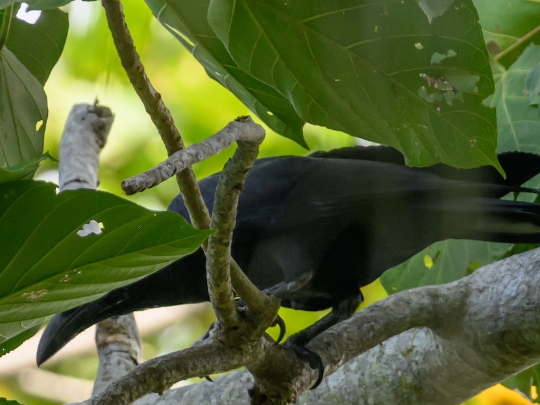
Operator: Is the width of the bare twig seen at <87, 176> above 0.02 metres?
Robot: yep
